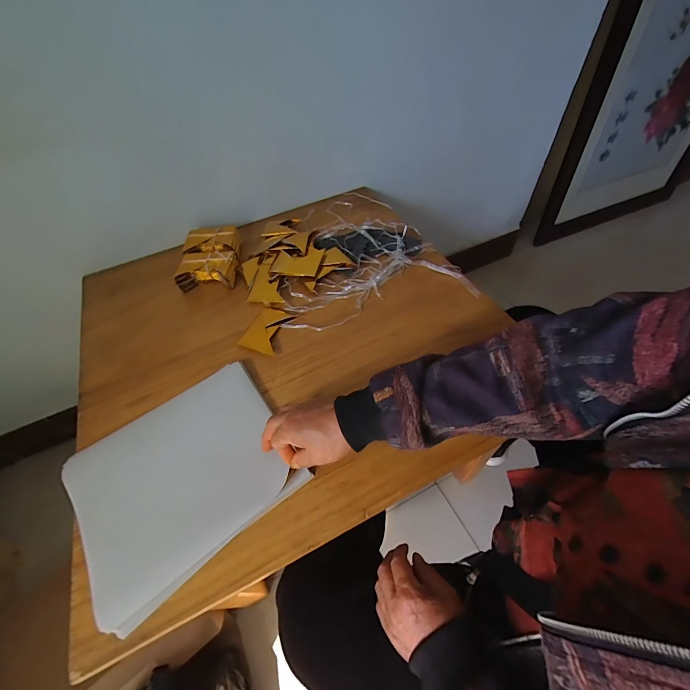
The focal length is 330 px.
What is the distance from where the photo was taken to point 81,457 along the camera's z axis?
1.444 ft

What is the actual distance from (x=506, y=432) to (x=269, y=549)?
0.285 m

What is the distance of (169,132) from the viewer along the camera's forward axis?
1.852 ft

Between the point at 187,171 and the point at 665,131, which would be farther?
the point at 665,131

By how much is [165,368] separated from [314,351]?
0.244m

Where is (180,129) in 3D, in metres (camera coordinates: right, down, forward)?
(-0.278, -0.365, 0.560)

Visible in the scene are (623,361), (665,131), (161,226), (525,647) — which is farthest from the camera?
(665,131)

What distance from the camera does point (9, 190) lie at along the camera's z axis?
0.557 m

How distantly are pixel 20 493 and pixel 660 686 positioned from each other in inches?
50.30

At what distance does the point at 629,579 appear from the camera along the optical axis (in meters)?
0.213

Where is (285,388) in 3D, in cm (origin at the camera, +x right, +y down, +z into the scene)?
(-8.9, 6.5, 49.3)

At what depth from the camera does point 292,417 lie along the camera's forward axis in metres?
0.360

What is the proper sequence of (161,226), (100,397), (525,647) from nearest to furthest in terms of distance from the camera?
(525,647), (100,397), (161,226)

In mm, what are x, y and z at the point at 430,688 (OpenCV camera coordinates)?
(77, 309, 297)

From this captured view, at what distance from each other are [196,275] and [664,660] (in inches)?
27.42

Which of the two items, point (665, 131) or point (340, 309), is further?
point (665, 131)

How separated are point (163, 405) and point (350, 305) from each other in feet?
1.087

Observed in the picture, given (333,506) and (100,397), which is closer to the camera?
(333,506)

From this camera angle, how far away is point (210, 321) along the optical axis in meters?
0.592

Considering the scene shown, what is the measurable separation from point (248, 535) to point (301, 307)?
13.86 inches

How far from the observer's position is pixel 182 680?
0.567m

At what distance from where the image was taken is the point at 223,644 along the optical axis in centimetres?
65.5

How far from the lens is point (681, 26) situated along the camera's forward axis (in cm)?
101.5
